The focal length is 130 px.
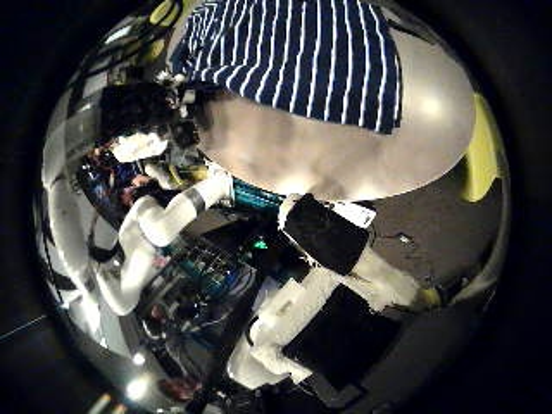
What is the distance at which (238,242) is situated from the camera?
1.388ft

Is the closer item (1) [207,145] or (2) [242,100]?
(2) [242,100]

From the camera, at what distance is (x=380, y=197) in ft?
0.688

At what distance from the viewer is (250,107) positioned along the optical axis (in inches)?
9.26

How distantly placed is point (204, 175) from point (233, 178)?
1349 millimetres

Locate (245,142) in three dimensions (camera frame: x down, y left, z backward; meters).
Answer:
(-0.146, 0.061, -0.289)

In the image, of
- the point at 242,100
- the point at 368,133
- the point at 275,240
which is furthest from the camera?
the point at 275,240

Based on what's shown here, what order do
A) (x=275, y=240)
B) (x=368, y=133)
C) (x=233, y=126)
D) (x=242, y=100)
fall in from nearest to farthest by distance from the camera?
(x=368, y=133), (x=242, y=100), (x=233, y=126), (x=275, y=240)

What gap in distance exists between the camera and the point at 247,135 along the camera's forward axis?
0.277 meters

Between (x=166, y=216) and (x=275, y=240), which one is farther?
(x=275, y=240)

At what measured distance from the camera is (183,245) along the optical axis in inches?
166.49

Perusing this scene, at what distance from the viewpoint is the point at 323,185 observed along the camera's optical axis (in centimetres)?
26.0

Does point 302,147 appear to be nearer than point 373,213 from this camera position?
Yes

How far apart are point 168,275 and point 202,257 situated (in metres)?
2.048

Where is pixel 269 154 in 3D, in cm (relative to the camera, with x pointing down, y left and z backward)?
(-11.0, 0.3, -27.8)

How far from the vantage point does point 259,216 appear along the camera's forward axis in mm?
446

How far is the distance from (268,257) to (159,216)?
34.2 cm

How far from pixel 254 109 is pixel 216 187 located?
290mm

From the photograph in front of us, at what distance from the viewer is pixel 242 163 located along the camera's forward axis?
1.074 feet

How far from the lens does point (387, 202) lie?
82.5cm

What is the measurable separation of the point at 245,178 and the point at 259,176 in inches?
1.89

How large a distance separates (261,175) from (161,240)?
1.100ft

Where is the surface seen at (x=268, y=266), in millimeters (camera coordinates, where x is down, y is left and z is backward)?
(178, 9, -349)
